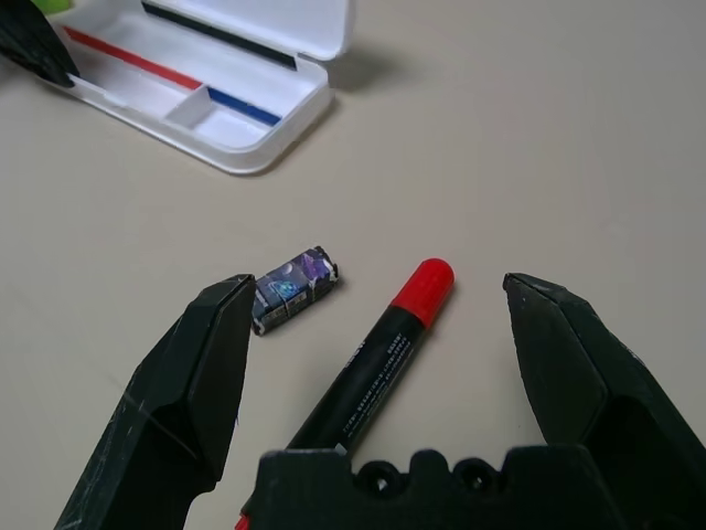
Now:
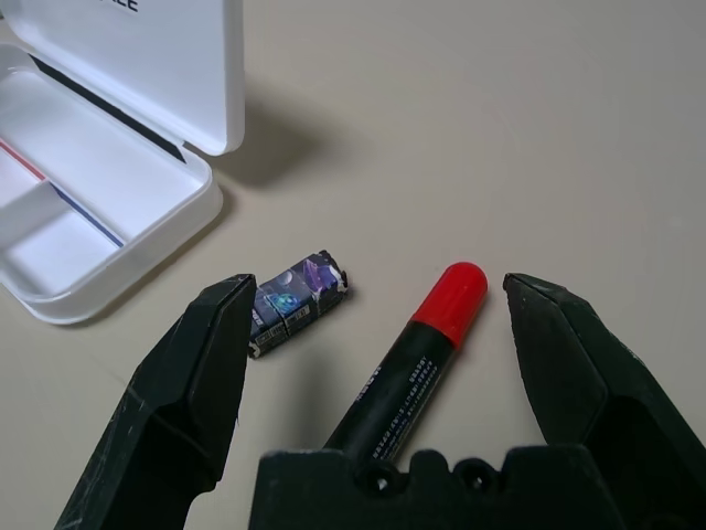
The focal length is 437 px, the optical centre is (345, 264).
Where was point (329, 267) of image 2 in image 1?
[323, 260]
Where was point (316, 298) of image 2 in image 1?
[311, 286]
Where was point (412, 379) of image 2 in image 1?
[389, 351]
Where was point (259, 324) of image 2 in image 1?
[265, 306]
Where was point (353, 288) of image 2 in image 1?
[343, 278]
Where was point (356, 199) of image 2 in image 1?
[346, 201]
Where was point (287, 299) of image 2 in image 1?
[288, 286]
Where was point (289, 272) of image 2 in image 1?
[290, 263]
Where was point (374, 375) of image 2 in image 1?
[359, 348]
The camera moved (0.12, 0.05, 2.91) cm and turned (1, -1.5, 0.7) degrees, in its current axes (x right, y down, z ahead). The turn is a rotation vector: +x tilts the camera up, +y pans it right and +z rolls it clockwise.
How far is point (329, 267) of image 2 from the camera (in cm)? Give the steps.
Match in image 1: (323, 260)
Lens distortion: small
Without the rotation = (323, 260) rotated by (-1, 1.5, -0.7) degrees = (334, 268)
Disparity in x = 334 − 329 = 5 px, too small to triangulate
Depth by eye ≈ 14.7 cm
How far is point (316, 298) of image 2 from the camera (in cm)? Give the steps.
Match in image 1: (311, 286)
Lens distortion: small
Without the rotation = (311, 286) rotated by (-1, 1.5, -0.7) degrees = (323, 294)
Disparity in x = 323 − 316 = 7 px, too small to triangulate
Depth by eye ≈ 14.2 cm
